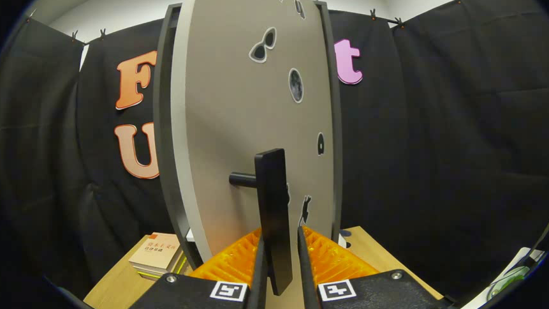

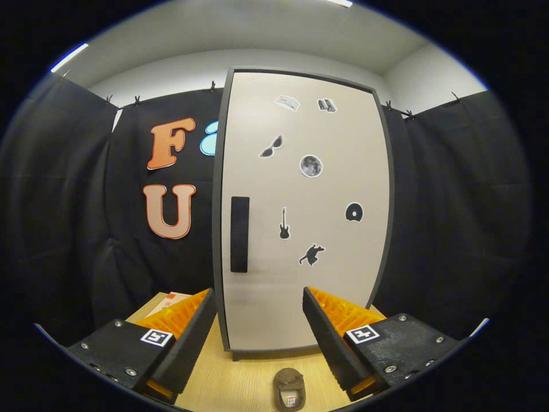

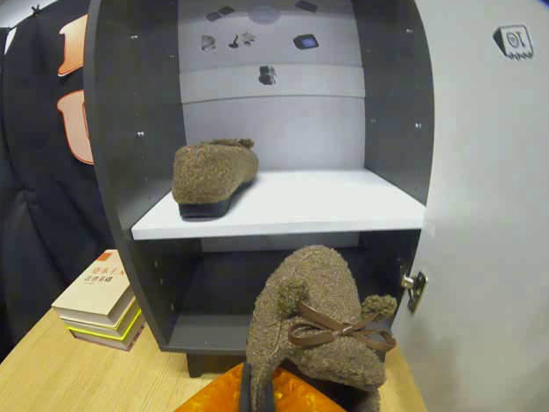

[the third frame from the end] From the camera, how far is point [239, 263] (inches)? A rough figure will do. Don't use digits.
four inches

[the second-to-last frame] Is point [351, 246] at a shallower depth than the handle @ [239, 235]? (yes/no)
no

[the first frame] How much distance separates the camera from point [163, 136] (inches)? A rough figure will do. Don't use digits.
fifteen inches

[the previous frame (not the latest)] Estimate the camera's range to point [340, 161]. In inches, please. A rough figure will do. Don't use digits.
thirteen inches

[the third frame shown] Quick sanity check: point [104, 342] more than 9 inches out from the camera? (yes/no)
yes

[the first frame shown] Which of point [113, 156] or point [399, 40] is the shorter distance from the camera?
point [113, 156]

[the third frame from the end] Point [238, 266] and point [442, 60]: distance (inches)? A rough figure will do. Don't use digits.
forty-seven inches

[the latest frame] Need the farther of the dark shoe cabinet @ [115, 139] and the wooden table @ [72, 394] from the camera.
the wooden table

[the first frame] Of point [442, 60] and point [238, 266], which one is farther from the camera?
point [442, 60]

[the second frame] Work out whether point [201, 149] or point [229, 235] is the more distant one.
point [201, 149]

